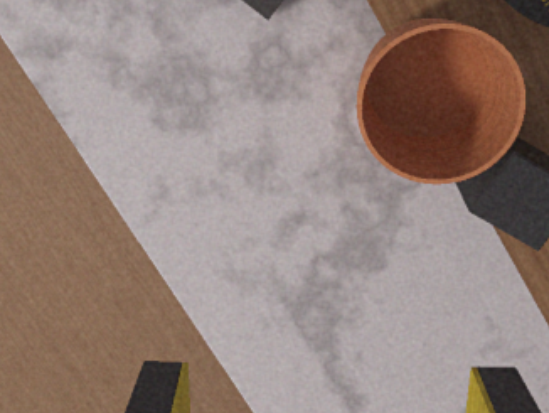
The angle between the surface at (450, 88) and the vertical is 90°.
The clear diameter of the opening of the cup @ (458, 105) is 7.9 cm.
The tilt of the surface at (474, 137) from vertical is 6°.
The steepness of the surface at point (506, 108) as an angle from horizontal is 86°.
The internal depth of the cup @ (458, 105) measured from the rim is 5.8 cm.
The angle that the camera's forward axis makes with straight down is 23°.
